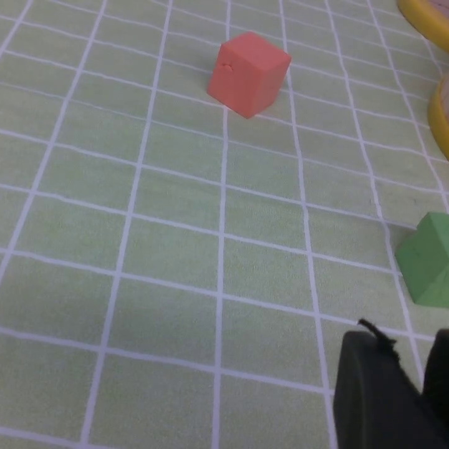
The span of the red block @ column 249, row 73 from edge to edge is 4.7 cm.
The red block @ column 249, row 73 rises 3.7 cm from the table.
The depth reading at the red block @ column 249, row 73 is 34.7 cm.
